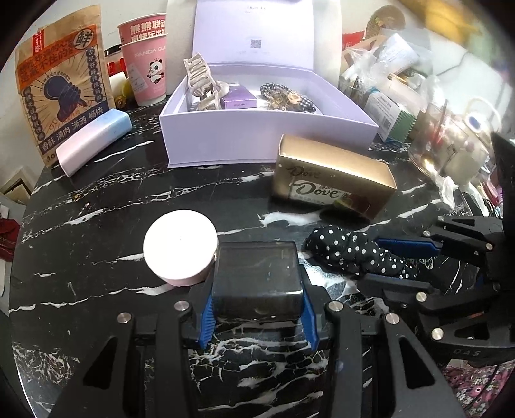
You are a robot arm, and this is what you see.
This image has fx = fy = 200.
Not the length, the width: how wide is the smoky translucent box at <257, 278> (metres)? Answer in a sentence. To fit around the smoky translucent box at <257, 278>, the fingers should spread 0.04 metres.
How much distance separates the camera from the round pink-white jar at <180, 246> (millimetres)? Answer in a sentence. The round pink-white jar at <180, 246> appears at a camera distance of 116 millimetres.
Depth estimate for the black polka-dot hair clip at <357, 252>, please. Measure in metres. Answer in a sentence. The estimated depth of the black polka-dot hair clip at <357, 252> from the camera is 0.12 metres.
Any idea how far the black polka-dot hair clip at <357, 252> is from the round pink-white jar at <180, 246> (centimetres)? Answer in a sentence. As the crow flies, the black polka-dot hair clip at <357, 252> to the round pink-white jar at <180, 246> is 12 centimetres.
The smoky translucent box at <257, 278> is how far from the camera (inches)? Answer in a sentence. Looking through the camera, the smoky translucent box at <257, 278> is about 4 inches away.
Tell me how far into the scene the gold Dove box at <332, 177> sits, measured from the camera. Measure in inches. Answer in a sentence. From the lens, the gold Dove box at <332, 177> is about 5 inches away.
